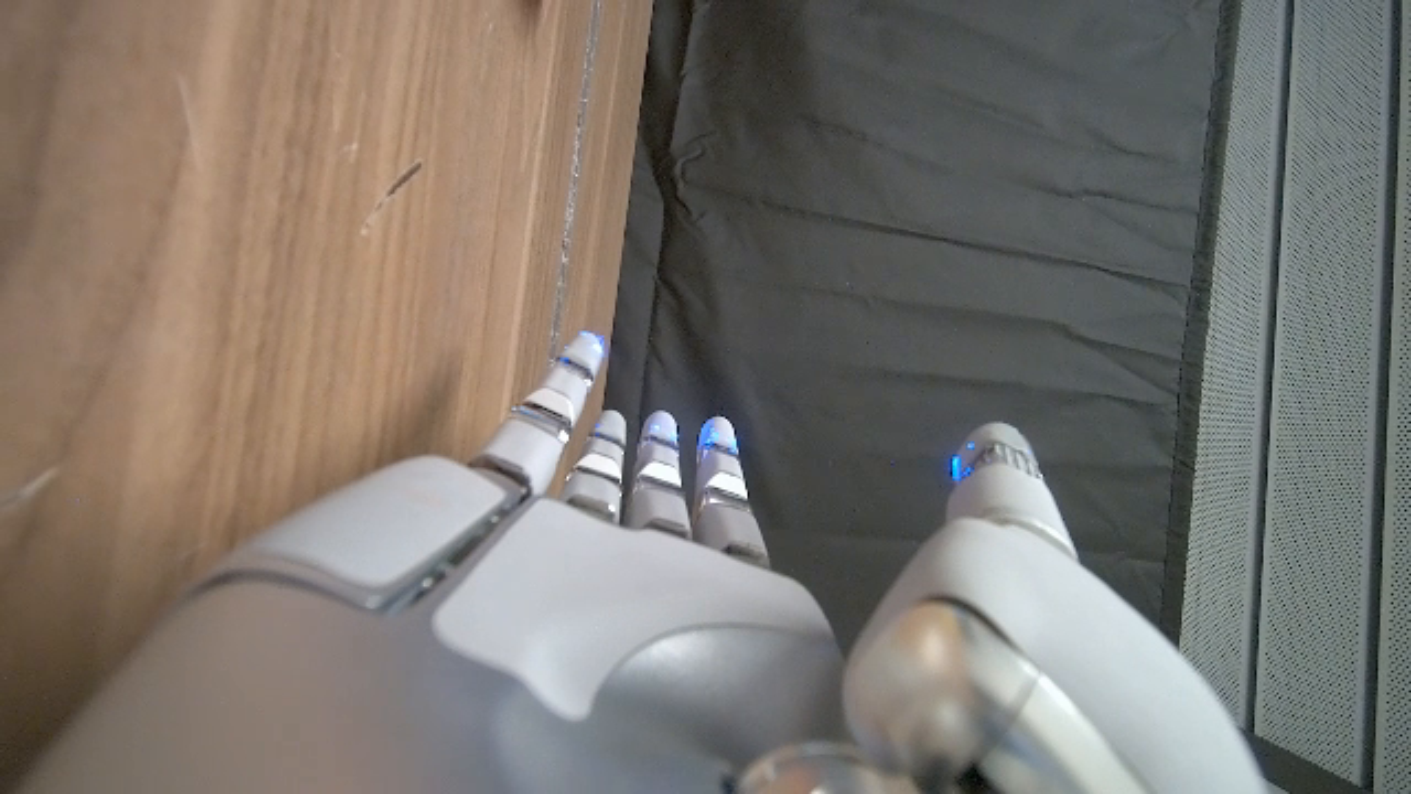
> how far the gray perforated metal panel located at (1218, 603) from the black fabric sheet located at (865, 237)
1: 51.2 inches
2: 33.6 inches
1: 51.2 inches
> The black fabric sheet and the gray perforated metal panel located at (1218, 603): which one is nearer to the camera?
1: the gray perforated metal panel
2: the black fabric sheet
2: the black fabric sheet
